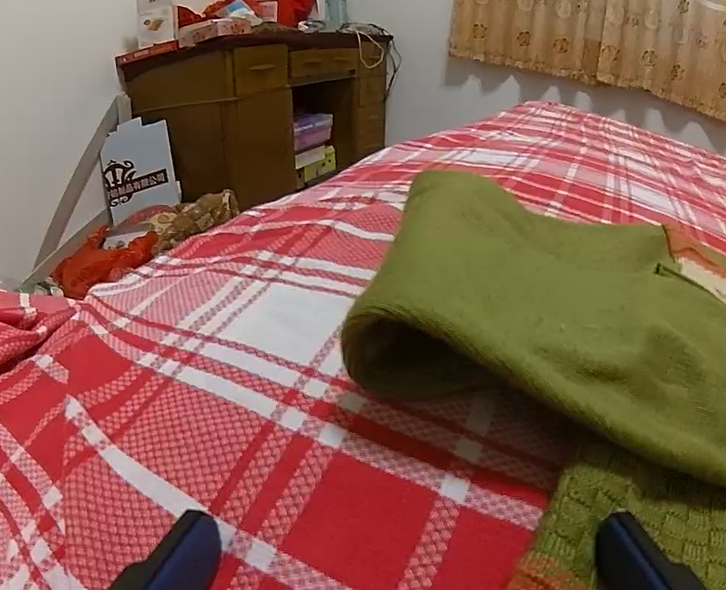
| the spot at pixel (x=546, y=59) depth (m) | 1.707 |
| viewer distance to the spot at pixel (x=77, y=454) (m) | 0.117 |
| lens-to-spot at pixel (x=71, y=222) distance (m) | 1.404 |
| sensor-to-spot at pixel (x=131, y=400) distance (m) | 0.140 |
| distant one of the spot at pixel (x=237, y=248), the spot at pixel (x=168, y=405) | spot at pixel (x=237, y=248) |
| the spot at pixel (x=168, y=405) → the spot at pixel (x=77, y=454) length (m) | 0.036 |
| measured depth of the spot at pixel (x=277, y=464) (m) | 0.117 |
| 3D distance between the spot at pixel (x=277, y=464) and the spot at pixel (x=131, y=400) (m) | 0.063 |
